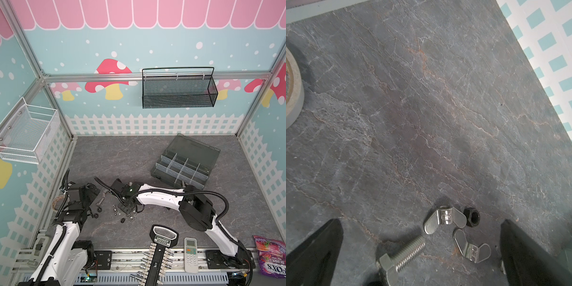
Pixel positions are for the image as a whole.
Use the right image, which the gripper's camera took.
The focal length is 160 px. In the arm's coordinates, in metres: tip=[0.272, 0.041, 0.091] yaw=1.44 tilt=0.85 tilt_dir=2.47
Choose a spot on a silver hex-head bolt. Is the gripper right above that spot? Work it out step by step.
Silver hex-head bolt: pixel (402, 255)
Going straight down, the gripper lands at: (375, 208)
Gap right in the image: about 0.026 m
Gap up in the image: about -0.041 m
Image right, in the arm's axes = (cos(yaw), sin(yaw)) = (cos(1.44), sin(1.44)) = (0.130, 0.991)
Image up, in the arm's axes = (-sin(yaw), cos(yaw)) = (-0.991, 0.130)
Move = gap right * image right + gap up * image up = 0.026 * (0.130, 0.991) + (-0.041) * (-0.991, 0.130) = (0.044, 0.020) m
Goal = tip + move = (0.272, 0.041) + (0.044, 0.020) = (0.316, 0.061) m
Distance to move = sqrt(0.044^2 + 0.020^2) = 0.048 m
Lined up (within 0.02 m)? 0.048 >= 0.02, so no
